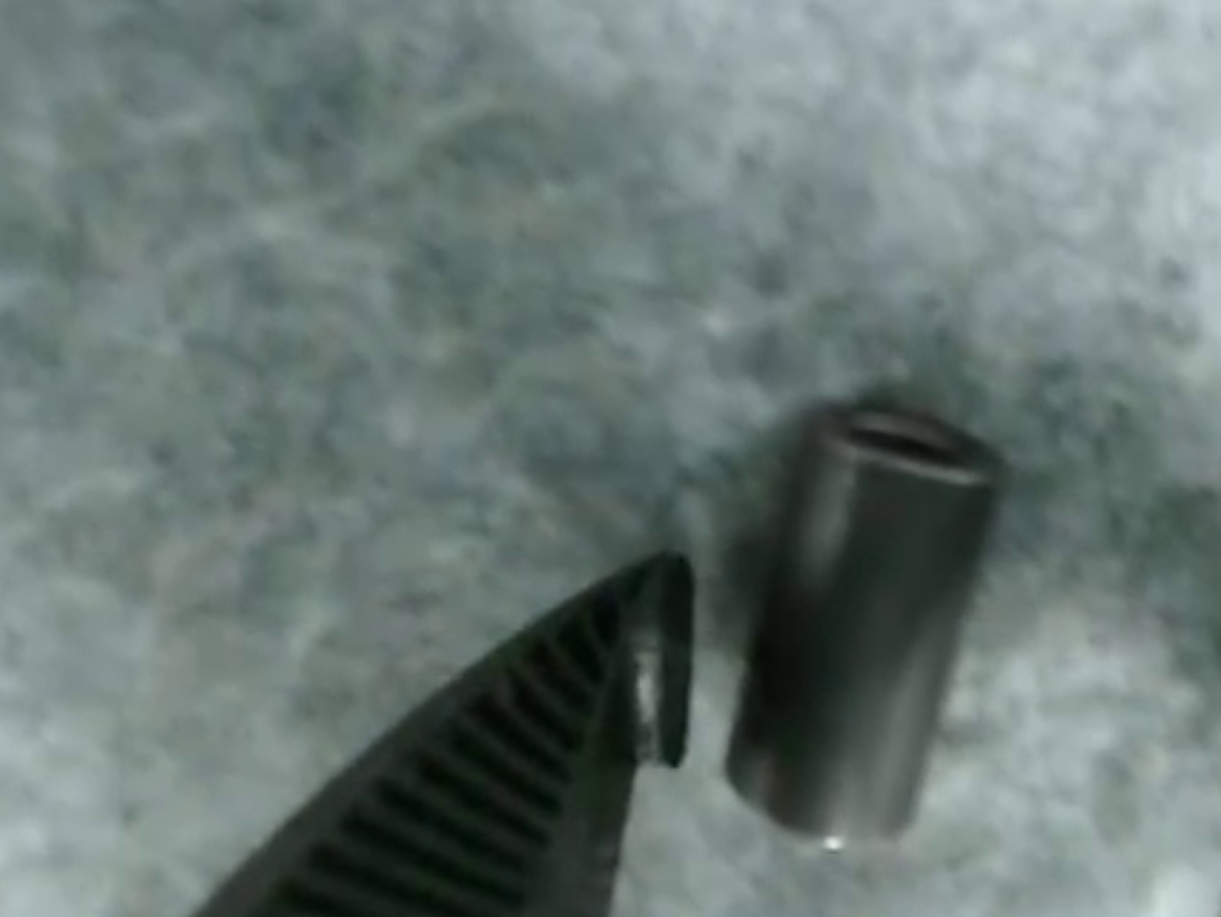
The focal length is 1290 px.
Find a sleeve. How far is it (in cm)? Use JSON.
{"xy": [861, 629], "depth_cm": 12.0}
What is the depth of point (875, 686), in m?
0.12
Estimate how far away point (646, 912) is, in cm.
14.6
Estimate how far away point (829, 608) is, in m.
0.12
